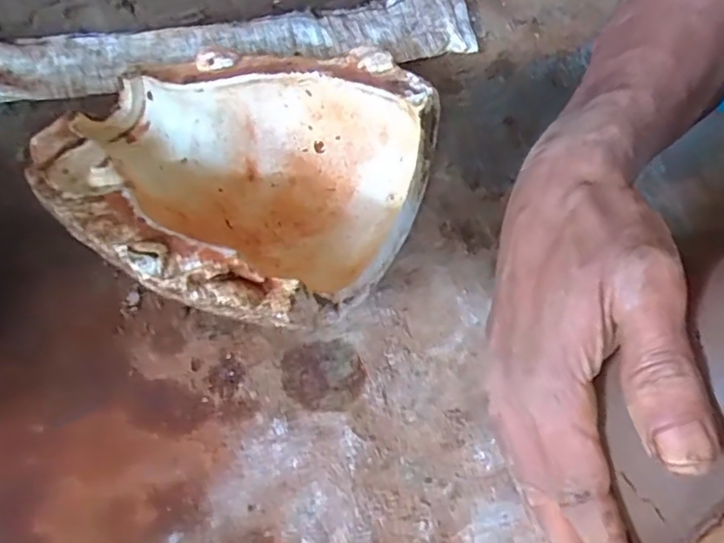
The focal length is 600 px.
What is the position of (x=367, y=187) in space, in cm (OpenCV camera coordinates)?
(0.4, -5.2, 37.0)

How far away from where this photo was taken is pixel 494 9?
0.549 metres

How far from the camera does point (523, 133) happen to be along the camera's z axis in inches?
18.07

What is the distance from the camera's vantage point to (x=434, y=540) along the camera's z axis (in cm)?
29.4

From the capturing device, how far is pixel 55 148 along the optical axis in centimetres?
36.6

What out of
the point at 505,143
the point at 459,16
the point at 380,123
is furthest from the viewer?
the point at 459,16

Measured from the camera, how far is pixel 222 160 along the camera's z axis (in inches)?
15.58

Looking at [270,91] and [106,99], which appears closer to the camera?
[270,91]

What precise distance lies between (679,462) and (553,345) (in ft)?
0.183

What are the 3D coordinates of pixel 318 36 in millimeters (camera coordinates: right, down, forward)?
(-37, -203, 513)

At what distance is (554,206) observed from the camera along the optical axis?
245mm

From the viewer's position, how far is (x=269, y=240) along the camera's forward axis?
37.8 cm

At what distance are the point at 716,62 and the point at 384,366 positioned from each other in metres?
0.228

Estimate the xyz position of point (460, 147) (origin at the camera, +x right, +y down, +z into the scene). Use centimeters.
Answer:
(7.4, -9.3, 44.9)

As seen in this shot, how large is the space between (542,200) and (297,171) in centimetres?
19.2

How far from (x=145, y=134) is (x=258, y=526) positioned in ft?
0.871

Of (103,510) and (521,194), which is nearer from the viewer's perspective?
(521,194)

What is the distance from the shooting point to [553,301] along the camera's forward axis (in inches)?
8.90

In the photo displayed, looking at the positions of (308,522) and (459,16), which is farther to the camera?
(459,16)

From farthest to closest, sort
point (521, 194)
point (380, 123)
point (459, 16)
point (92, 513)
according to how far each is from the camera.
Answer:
point (459, 16)
point (380, 123)
point (92, 513)
point (521, 194)

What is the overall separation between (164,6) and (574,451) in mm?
466

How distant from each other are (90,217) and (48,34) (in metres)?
0.309

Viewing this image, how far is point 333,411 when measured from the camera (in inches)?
12.97
